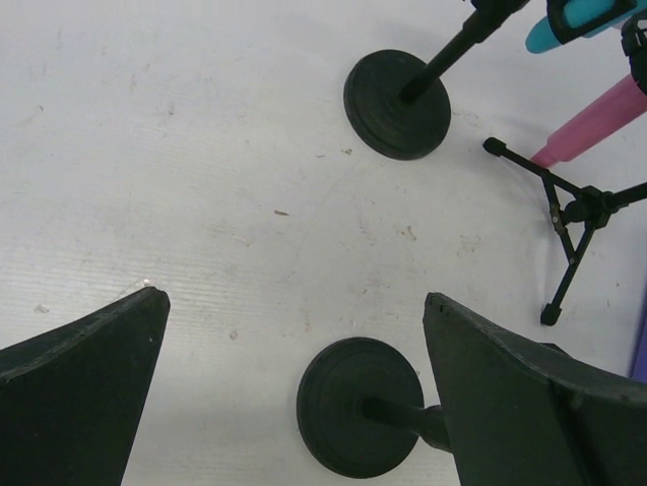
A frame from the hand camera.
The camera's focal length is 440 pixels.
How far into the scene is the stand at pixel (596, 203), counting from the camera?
That's 0.417m.

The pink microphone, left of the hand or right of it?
Right!

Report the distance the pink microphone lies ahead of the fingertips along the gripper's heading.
I'd say 0.236m.

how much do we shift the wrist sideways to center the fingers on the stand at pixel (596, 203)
Roughly 0.279m right.

